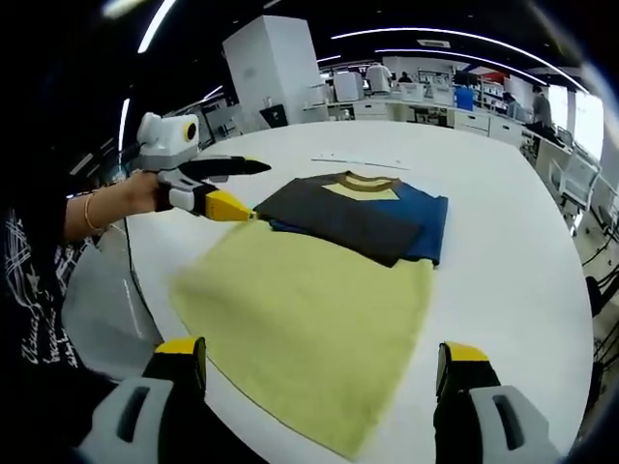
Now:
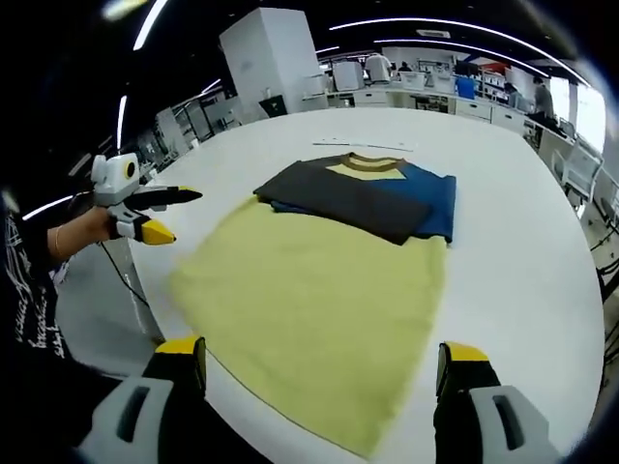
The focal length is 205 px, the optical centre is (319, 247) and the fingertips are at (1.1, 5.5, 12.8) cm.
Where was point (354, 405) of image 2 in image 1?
[340, 412]
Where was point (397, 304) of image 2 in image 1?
[384, 323]
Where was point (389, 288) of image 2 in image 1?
[377, 308]
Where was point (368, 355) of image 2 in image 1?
[355, 368]
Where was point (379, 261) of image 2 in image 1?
[370, 282]
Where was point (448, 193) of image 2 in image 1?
[439, 215]
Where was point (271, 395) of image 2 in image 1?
[264, 398]
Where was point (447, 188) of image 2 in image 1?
[439, 209]
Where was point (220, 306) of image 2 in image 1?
[219, 317]
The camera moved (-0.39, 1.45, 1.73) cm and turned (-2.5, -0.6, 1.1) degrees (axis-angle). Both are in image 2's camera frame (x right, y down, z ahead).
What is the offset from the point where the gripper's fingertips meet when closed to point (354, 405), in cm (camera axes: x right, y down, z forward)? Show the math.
Match in image 1: (340, 412)
Lens distortion: noticeable, but triangulation still works here
Without the rotation = (340, 412) rotated by (2.5, 0.6, -1.1) degrees = (344, 398)
Parallax in x = 344 - 354 = -10 px
Pixels from centre = 344 - 319 = 25 px
Depth = (focal length × move right - pixels from centre × move ahead) / parallax = (205 × (-0.39) - 25 × 1.73) / (-10) = (-79.95 - 43.25) / (-10) = -123.2 / (-10) = 12.3 cm
Right of the camera ≈ 2.7 cm
Down from the camera ≈ 12.4 cm
From the fingertips = (right, down, depth) - fingertips = (2.7, 12.4, 12.3) - (1.1, 5.5, 12.8) = (1.6, 6.9, -0.5) cm
Between the fingers? no
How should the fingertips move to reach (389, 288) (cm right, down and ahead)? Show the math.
Match in image 1: (377, 308)
Lens distortion: small
Without the rotation = (377, 308) rotated by (2.5, 0.6, -1.1) degrees = (380, 297)
Parallax in x = 380 - 389 = -9 px, too small to triangulate
Depth by eye ≈ 19.0 cm
Right of the camera ≈ 6.9 cm
Down from the camera ≈ 4.1 cm
From the fingertips = (right, down, depth) - fingertips = (6.9, 4.1, 19.0) - (1.1, 5.5, 12.8) = (5.8, -1.4, 6.2) cm
Between the fingers? no
